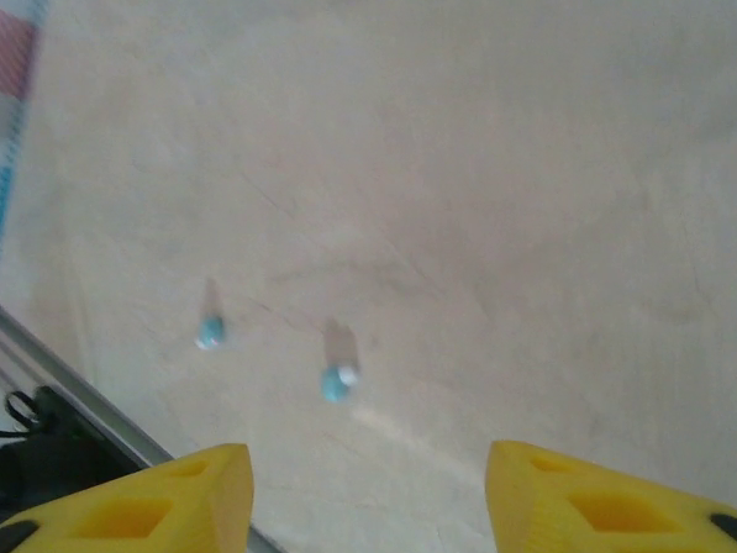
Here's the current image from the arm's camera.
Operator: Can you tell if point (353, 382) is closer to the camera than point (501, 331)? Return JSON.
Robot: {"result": false}
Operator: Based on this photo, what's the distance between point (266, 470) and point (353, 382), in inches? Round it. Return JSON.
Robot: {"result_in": 4}
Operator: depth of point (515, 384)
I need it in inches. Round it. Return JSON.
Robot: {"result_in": 10}
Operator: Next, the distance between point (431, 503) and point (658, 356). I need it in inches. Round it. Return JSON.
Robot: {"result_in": 6}
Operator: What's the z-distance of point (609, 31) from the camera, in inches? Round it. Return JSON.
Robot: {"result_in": 9}
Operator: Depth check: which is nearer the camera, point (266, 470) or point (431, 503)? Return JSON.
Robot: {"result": "point (431, 503)"}
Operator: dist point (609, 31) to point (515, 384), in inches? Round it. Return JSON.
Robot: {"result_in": 7}
